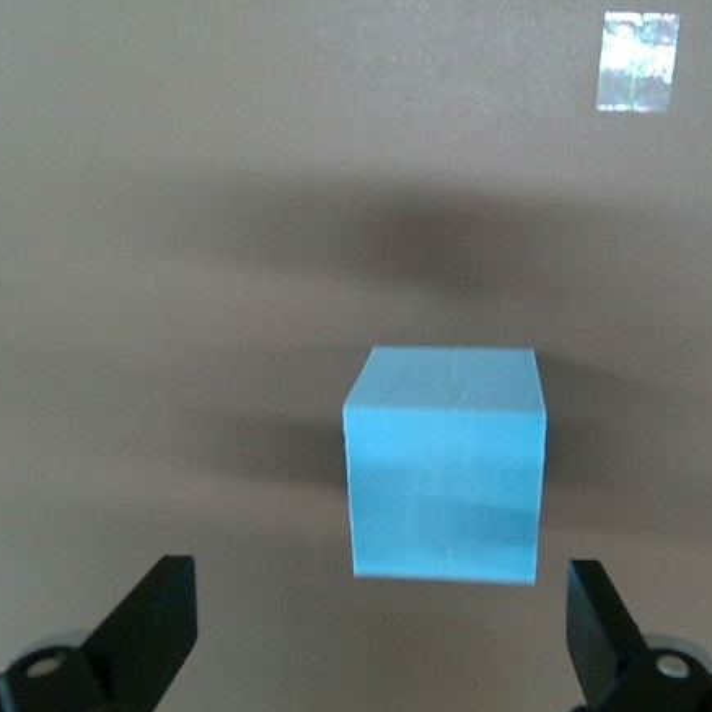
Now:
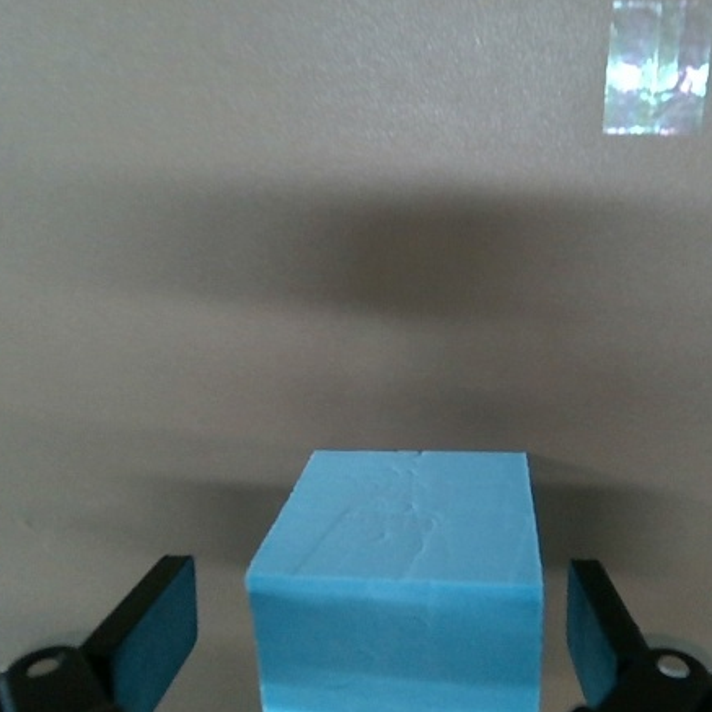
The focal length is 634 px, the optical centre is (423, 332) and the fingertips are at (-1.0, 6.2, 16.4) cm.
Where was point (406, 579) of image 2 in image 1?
[453, 410]
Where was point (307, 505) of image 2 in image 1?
[376, 374]
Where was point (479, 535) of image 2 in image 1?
[501, 394]
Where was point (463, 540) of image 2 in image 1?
[490, 396]
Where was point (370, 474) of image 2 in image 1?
[419, 360]
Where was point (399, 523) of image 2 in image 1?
[445, 384]
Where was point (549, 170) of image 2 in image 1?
[557, 137]
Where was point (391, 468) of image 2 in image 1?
[434, 356]
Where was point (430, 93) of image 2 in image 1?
[470, 77]
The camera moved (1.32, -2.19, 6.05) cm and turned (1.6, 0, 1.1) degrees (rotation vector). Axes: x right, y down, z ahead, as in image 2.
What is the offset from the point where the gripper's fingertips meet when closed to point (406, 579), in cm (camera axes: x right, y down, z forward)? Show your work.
Match in image 1: (453, 410)
Lens distortion: small
Without the rotation = (453, 410) rotated by (-1.6, 0, -1.1) degrees = (455, 427)
Disparity in y = 427 - 579 = -152 px
Pixels from centre = 427 - 332 = 95 px
Depth = (focal length * move down - pixels from centre * move ahead) / disparity = (634 * (-2.19) - 95 * 6.05) / (-152) = (-1388.46 - 574.75) / (-152) = -1963.21 / (-152) = 12.9 cm
Right of the camera = (x - centre x) * depth / focal length = (406 - 423) * 12.9 / 634 = -0.3 cm
Down from the camera = (y - centre y) * depth / focal length = (579 - 332) * 12.9 / 634 = 5.0 cm
Offset = (right, down, depth) - fingertips = (-0.3, 5.0, 12.9) - (-1.0, 6.2, 16.4) = (0.7, -1.2, -3.5) cm
If I closed now, would that point be between the fingertips? maybe
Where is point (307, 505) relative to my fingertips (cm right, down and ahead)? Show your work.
Match in image 1: (376, 374)
Lens distortion: small
Without the rotation = (376, 374) rotated by (-1.6, 0, -1.1) degrees = (377, 393)
Disparity in y = 393 - 505 = -112 px
Pixels from centre = 393 - 332 = 61 px
Depth = (focal length * move down - pixels from centre * move ahead) / disparity = (634 * (-2.19) - 61 * 6.05) / (-112) = (-1388.46 - 369.05) / (-112) = -1757.51 / (-112) = 15.7 cm
Right of the camera = (x - centre x) * depth / focal length = (307 - 423) * 15.7 / 634 = -2.9 cm
Down from the camera = (y - centre y) * depth / focal length = (505 - 332) * 15.7 / 634 = 4.3 cm
Offset = (right, down, depth) - fingertips = (-2.9, 4.3, 15.7) - (-1.0, 6.2, 16.4) = (-1.9, -1.9, -0.7) cm
If I closed now, would that point be between the fingertips? no
